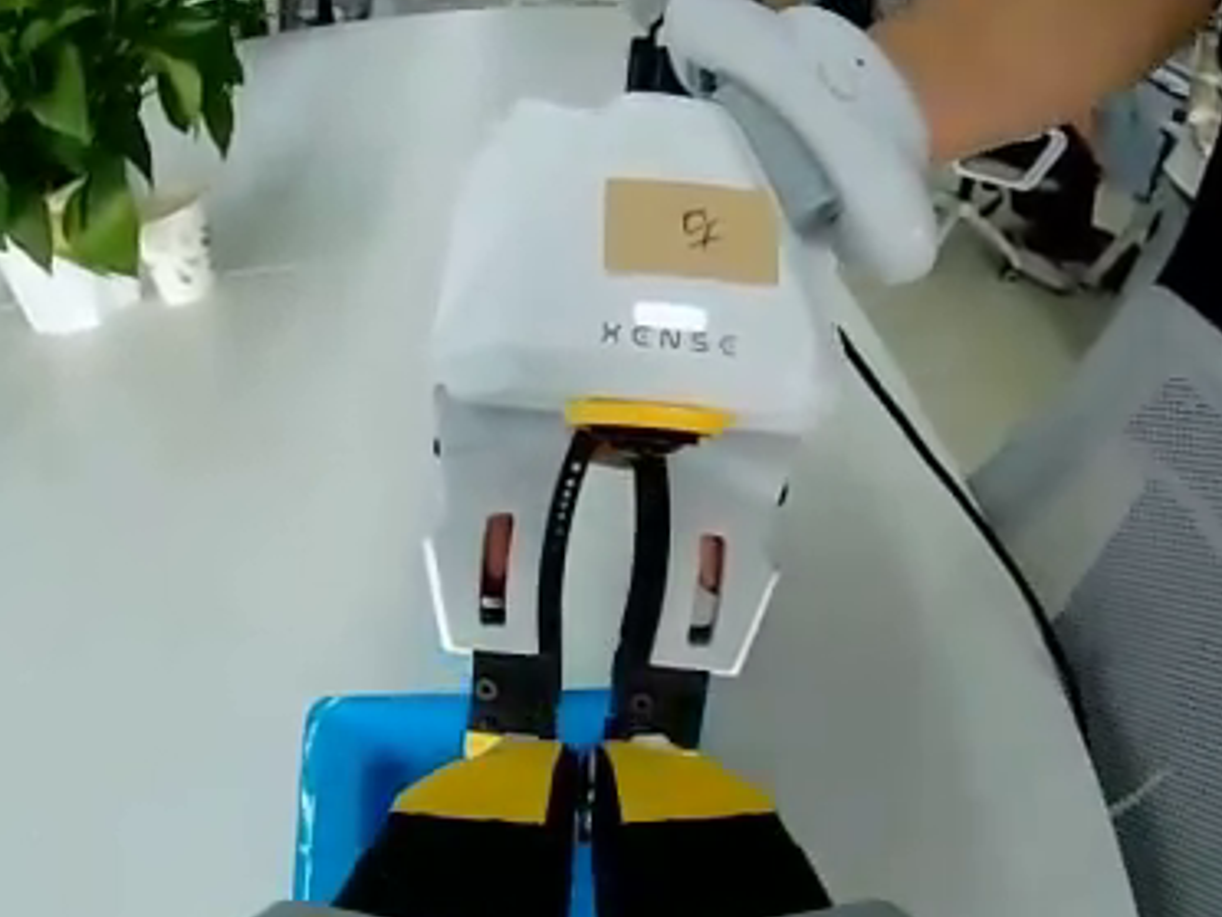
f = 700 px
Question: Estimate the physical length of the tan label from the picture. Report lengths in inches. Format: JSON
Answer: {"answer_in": 1.0}

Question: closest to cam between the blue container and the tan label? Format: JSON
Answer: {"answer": "tan label"}

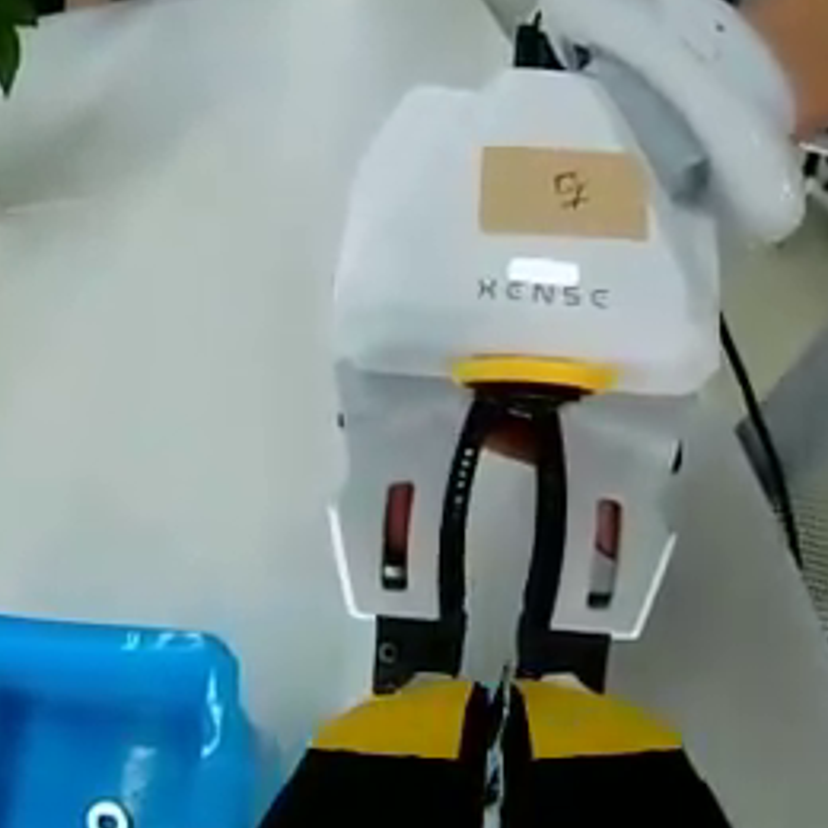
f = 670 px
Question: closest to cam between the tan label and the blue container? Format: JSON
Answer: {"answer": "tan label"}

